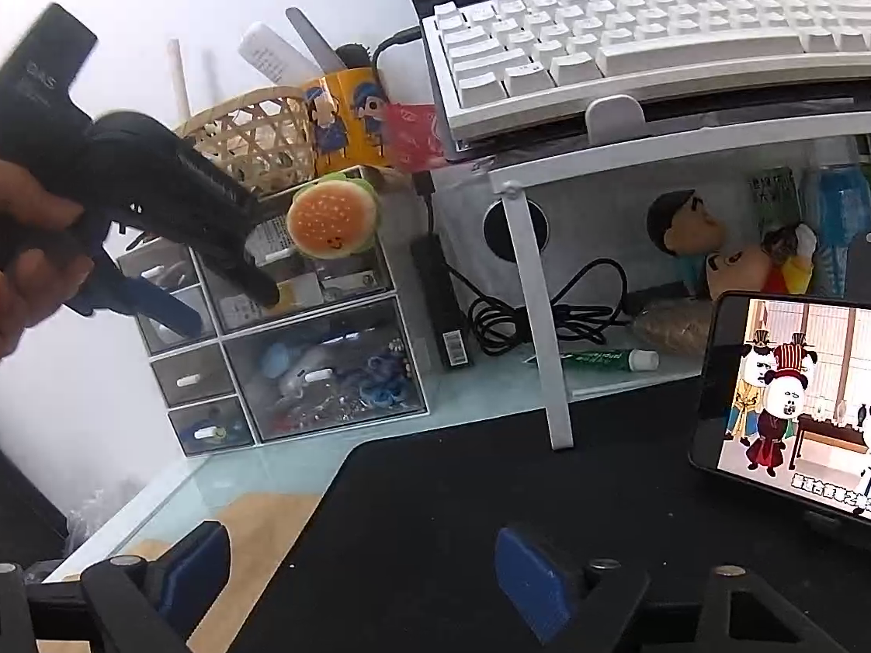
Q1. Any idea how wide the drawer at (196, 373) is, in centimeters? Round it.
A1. 4 centimetres

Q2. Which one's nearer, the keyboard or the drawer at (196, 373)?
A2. the keyboard

